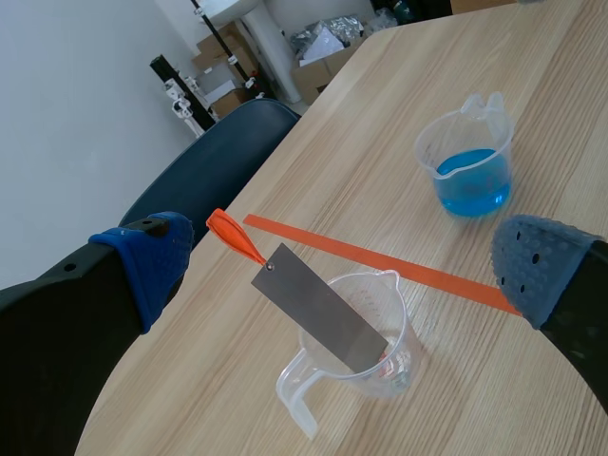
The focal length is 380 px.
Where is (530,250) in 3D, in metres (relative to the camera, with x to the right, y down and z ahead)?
(0.055, 0.004, 0.092)

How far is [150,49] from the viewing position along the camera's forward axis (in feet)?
6.236

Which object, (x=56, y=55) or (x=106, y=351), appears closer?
(x=106, y=351)

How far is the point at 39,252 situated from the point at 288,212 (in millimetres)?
1041

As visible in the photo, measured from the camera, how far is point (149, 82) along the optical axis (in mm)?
1827

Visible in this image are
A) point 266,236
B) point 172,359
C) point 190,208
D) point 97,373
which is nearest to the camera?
point 97,373

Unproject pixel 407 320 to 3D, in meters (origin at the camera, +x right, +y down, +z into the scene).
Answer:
(0.074, 0.064, 0.278)

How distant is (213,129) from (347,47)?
1.764 metres

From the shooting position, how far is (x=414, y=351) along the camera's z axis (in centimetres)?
31.2

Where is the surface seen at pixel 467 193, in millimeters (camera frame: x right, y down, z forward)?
(161, -41, 372)

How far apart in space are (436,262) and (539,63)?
342 mm

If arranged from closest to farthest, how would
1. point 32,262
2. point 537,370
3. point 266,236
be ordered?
point 537,370 < point 266,236 < point 32,262

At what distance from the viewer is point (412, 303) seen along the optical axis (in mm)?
378

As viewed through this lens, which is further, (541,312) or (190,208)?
(190,208)

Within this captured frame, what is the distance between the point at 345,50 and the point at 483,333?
210.0 centimetres

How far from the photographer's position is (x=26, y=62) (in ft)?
4.179

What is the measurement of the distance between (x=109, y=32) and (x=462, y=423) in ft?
6.564

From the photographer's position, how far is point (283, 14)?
2.407 metres

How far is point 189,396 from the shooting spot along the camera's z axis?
44.2 centimetres

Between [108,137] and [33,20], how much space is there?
0.456 meters

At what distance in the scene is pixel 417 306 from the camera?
1.228 ft

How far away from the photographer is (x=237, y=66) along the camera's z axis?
2306mm

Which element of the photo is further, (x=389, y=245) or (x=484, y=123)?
(x=389, y=245)
